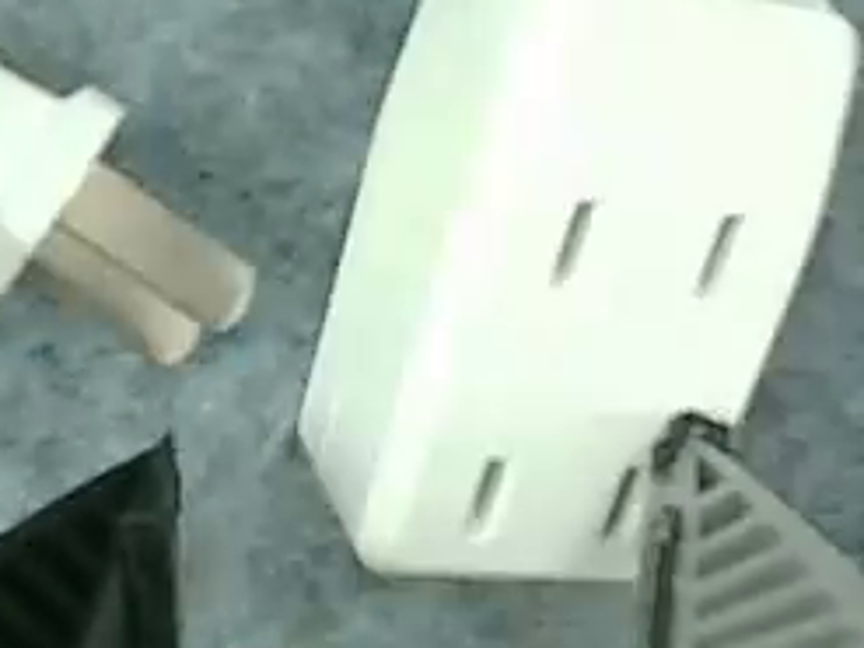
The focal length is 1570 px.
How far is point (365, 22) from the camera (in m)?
0.13
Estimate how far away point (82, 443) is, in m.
0.15
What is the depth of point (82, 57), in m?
0.13
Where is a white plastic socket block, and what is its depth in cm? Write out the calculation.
Location: (603, 145)
Edges: (367, 155), (789, 296)
Size in pixels = sqrt((789 - 367)^2 + (296 - 155)^2) = 445 px
True size ≈ 3.4 cm
Depth = focal length * true size / size in pixels = 1570 * 3.4 / 445 = 12.0 cm
